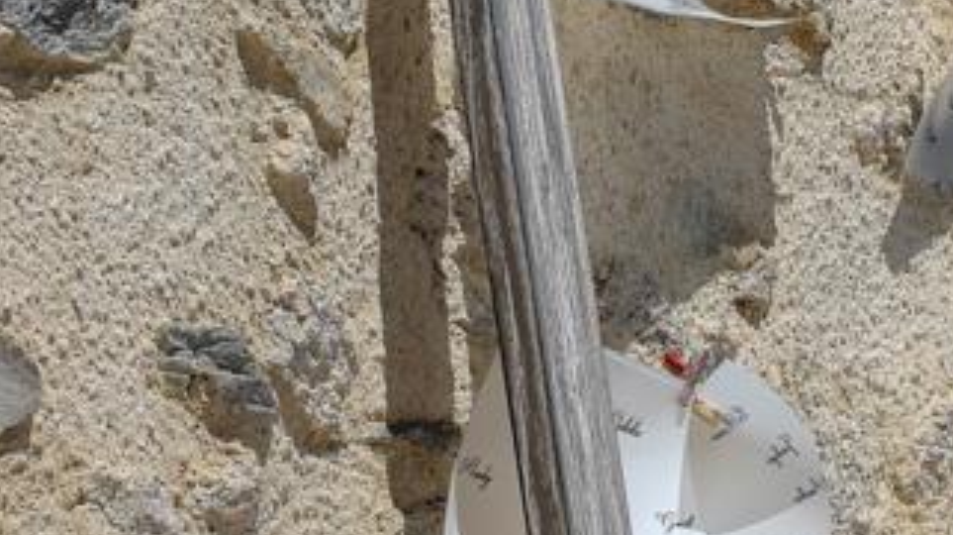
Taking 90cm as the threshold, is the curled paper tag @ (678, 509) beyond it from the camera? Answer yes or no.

yes

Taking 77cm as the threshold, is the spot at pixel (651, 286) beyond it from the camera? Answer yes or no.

yes

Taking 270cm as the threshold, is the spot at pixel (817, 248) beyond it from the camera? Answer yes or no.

no

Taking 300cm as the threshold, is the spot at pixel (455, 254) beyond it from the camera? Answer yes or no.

no

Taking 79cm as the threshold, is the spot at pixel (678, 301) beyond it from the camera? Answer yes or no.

yes

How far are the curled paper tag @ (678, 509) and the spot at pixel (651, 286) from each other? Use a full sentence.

The curled paper tag @ (678, 509) and the spot at pixel (651, 286) are 10.5cm apart.

